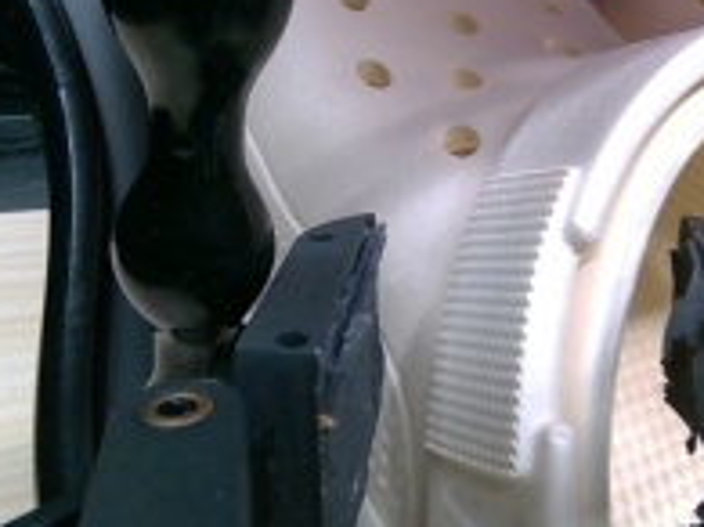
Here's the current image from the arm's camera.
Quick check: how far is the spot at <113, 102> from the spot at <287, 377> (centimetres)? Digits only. 15
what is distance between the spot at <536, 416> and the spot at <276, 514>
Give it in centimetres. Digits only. 3
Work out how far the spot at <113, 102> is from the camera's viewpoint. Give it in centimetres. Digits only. 21
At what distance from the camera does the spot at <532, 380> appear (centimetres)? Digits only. 8
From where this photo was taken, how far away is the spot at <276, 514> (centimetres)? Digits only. 8
